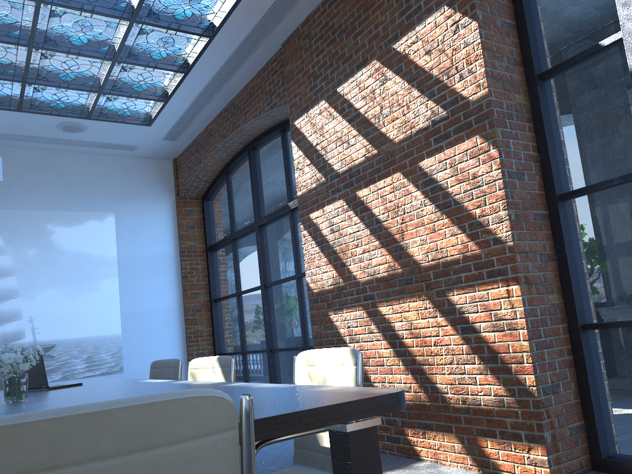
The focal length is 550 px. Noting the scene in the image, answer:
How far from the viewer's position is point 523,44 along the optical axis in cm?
367

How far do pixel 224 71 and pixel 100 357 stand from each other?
431cm

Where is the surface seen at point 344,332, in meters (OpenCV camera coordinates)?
(0.25, 0.65, 4.80)

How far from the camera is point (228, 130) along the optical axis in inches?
274

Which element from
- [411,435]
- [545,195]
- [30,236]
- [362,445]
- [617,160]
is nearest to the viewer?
[362,445]

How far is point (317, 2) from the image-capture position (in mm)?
5021

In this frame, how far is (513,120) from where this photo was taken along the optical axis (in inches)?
138

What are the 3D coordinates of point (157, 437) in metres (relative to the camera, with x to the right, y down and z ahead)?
(-0.24, 0.27, 0.84)

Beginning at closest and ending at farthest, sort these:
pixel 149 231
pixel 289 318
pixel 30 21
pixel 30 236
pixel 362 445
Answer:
pixel 362 445 → pixel 30 21 → pixel 289 318 → pixel 30 236 → pixel 149 231

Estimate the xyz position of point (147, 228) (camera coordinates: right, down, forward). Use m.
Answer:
(-2.57, -0.46, 8.36)

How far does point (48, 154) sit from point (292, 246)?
4.02 meters

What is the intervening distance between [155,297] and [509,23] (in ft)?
20.6

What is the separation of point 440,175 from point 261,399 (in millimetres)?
2550

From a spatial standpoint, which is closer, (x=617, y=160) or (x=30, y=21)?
(x=617, y=160)

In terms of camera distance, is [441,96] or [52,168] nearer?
[441,96]

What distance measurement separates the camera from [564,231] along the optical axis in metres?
3.46

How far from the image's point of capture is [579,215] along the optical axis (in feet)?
11.3

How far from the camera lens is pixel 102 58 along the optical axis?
558cm

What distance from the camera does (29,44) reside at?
17.1 feet

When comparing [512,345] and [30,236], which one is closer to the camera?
[512,345]

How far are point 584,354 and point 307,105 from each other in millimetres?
3293

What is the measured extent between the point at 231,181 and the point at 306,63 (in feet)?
10.0

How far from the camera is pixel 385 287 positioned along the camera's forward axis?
431 centimetres
